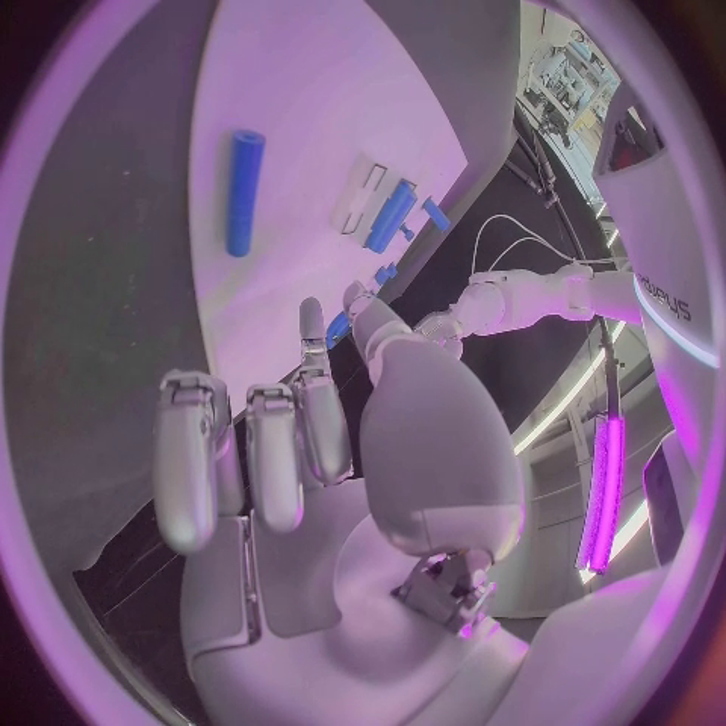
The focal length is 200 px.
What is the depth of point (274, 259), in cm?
13.7
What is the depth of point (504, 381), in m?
0.888
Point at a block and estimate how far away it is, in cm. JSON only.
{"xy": [390, 217], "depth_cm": 16.9}
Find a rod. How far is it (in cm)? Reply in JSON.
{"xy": [242, 188], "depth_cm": 6.9}
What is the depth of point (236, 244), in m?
0.089
